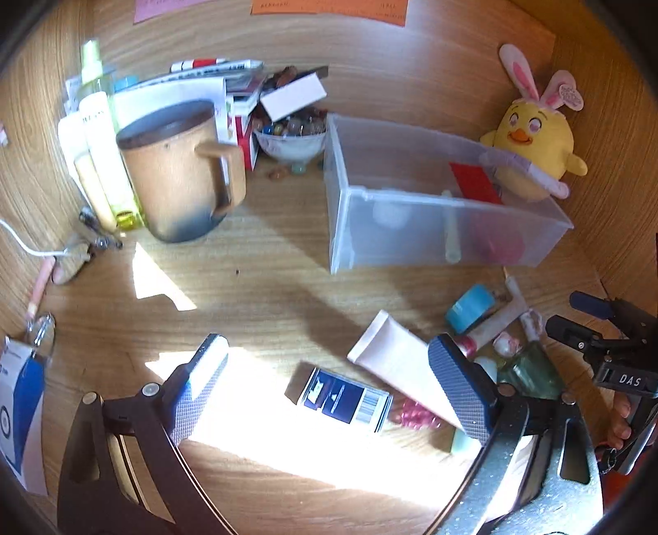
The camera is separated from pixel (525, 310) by 17.0 centimeters.
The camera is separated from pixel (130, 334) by 14.9 centimeters.
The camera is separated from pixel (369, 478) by 10.8 centimeters.
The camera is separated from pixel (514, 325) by 17.9 centimeters.
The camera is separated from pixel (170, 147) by 13.9 centimeters.
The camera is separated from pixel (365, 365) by 13.7 centimeters.
